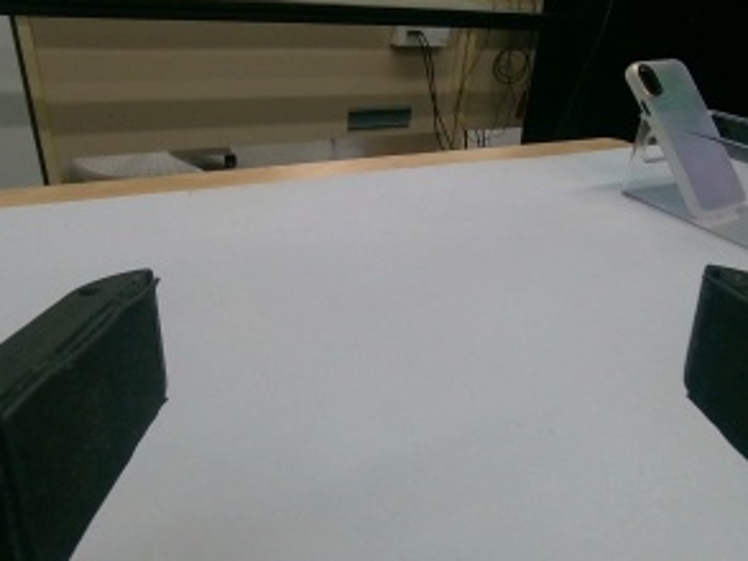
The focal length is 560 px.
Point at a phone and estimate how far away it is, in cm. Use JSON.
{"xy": [659, 77], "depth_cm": 48.4}
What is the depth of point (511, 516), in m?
0.20
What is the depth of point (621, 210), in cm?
47.5
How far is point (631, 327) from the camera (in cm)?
31.0
